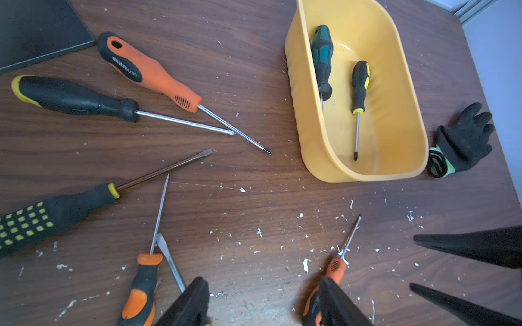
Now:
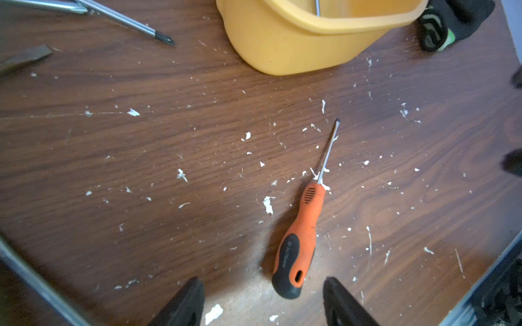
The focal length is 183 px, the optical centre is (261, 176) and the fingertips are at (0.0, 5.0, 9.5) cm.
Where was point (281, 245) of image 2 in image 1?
[311, 296]
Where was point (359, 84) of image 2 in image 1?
[378, 192]
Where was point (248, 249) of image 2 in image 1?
[288, 292]
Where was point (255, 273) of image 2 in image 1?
[290, 311]
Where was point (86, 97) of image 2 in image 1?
[222, 178]
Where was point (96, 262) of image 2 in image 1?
[205, 275]
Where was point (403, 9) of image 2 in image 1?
[409, 170]
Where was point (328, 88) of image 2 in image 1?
[356, 192]
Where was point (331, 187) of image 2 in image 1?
[349, 263]
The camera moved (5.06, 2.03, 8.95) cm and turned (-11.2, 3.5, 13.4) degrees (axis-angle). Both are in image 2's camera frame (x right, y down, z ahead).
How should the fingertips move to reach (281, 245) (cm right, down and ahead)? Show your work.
Same point in image 1: (311, 296)
Lens distortion: small
With the camera's turn undone = (311, 296) rotated by (11.2, -3.5, -13.4) degrees = (315, 237)
Shift in x = 315 − 281 = 34 px
Pixels from centre = 315 − 261 = 54 px
Depth = (focal length × move right − pixels from centre × move ahead) ÷ shift = (183 × 5.06 − 54 × 8.95) ÷ 34 = (925.98 − 483.3) ÷ 34 = 442.68 ÷ 34 = 13.0 cm
Right of the camera ≈ 1.4 cm
Down from the camera ≈ 4.6 cm
Offset = (right, down, depth) − fingertips = (1.4, 4.6, 13.0) − (0.0, 5.0, 9.5) = (1.4, -0.4, 3.5) cm
Between the fingers? no
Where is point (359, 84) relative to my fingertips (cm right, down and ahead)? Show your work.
Same point in image 1: (378, 192)
Lens distortion: small, but non-square pixels can throw off triangulation
Depth by eye ≈ 20.1 cm
Right of the camera ≈ 10.8 cm
Down from the camera ≈ -9.5 cm
Offset = (right, down, depth) − fingertips = (10.8, -9.5, 20.1) − (0.0, 5.0, 9.5) = (10.8, -14.5, 10.6) cm
Between the fingers? no
